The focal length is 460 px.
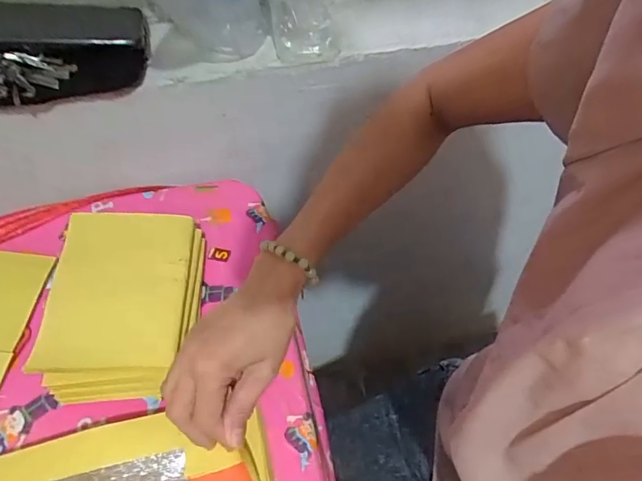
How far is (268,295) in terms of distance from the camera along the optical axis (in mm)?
347

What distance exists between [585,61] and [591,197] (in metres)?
0.087

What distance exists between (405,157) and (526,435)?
225mm

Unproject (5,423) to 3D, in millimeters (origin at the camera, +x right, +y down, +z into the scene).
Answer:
(-274, 159, 396)

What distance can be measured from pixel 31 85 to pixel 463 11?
1.546ft

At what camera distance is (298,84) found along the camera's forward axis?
49.3 cm

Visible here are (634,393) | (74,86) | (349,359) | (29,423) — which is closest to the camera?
(634,393)

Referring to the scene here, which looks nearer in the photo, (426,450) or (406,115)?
(406,115)

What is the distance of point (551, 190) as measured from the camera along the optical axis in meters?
0.580

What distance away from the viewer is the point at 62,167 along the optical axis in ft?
1.671

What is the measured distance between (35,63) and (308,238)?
12.87 inches

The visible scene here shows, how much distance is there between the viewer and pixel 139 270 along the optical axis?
0.420 m

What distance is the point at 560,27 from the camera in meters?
0.267

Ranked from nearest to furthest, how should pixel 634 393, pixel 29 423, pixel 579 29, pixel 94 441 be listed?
1. pixel 634 393
2. pixel 579 29
3. pixel 94 441
4. pixel 29 423

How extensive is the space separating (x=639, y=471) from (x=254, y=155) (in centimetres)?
46.3

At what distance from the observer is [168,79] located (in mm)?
469

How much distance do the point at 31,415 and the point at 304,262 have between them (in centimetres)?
28.2

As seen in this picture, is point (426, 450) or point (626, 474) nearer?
point (626, 474)

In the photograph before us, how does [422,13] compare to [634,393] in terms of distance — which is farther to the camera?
[422,13]

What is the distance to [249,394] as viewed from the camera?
1.117ft

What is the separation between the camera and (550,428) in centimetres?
26.1

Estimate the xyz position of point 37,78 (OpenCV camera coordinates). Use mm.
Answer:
(-270, -154, 434)

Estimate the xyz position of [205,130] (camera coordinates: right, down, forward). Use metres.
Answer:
(-0.130, -0.124, 0.515)
